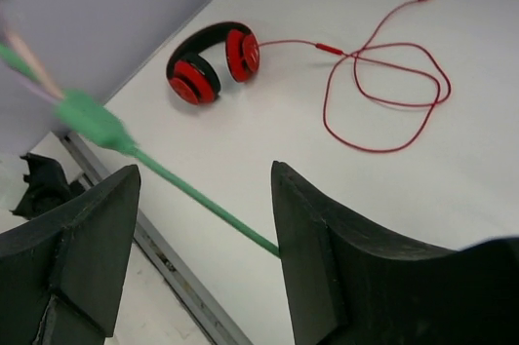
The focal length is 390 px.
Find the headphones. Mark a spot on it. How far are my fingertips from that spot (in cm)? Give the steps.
Where the fingertips would meet: at (204, 171), depth ≈ 14.9 cm
Headphones: at (191, 75), depth ≈ 61.3 cm
Ahead = object depth - fingertip depth = 61.3 - 14.9 = 46.4 cm
Right of the fingertips ≈ -3.7 cm
Down from the fingertips ≈ -9.3 cm
Distance = √(ahead² + right² + down²) = √(46.4² + (-3.7)² + (-9.3)²) = 47.5 cm
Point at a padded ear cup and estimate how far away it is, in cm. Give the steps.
Pixel: (241, 46)
Edges: (242, 32), (242, 82)
Size in pixels = 82 - 32 = 50 px
Physical size ≈ 7.9 cm
Distance from the camera = focal length · physical size / size in pixels = 390 · 7.9 / 50 = 61.6 cm
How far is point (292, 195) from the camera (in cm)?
10.8
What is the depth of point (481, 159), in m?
0.425
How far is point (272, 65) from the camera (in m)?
0.657
